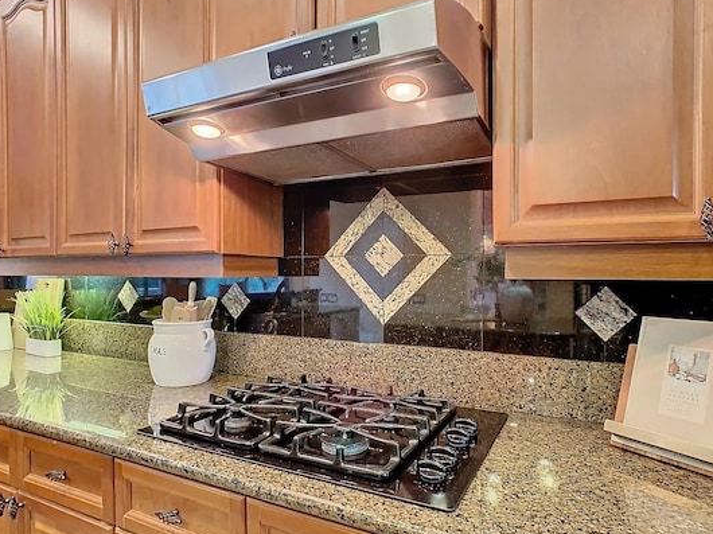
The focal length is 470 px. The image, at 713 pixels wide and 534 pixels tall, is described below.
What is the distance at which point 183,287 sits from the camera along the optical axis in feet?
6.31

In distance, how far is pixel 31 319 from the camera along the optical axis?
2171 millimetres

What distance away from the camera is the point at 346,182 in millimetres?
1596

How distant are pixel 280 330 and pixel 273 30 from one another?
96 cm

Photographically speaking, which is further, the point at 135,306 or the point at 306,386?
the point at 135,306

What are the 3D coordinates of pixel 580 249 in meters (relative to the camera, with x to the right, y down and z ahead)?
(0.46, -0.04, 0.96)

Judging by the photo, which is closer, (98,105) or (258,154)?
(258,154)

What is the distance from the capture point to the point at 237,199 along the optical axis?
149 cm

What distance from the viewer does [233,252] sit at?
1.46 metres

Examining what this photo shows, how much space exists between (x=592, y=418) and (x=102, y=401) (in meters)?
1.39

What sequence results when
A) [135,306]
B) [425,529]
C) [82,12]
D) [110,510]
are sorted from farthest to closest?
[135,306]
[82,12]
[110,510]
[425,529]

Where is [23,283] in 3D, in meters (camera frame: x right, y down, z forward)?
(-1.74, 0.09, 2.51)

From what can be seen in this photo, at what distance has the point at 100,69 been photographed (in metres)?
1.68

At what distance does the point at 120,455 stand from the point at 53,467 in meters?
0.31

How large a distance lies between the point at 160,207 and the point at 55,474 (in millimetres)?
797

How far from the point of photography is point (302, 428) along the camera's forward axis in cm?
108

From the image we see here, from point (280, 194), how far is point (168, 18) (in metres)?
0.63

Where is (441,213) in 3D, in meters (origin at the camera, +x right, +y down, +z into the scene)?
(0.26, -0.16, 1.42)

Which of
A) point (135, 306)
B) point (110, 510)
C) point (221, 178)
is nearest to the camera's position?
point (110, 510)

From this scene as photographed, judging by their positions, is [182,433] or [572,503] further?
[182,433]

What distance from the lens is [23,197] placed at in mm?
1893

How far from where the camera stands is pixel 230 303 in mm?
1817

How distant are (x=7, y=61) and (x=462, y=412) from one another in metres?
2.21
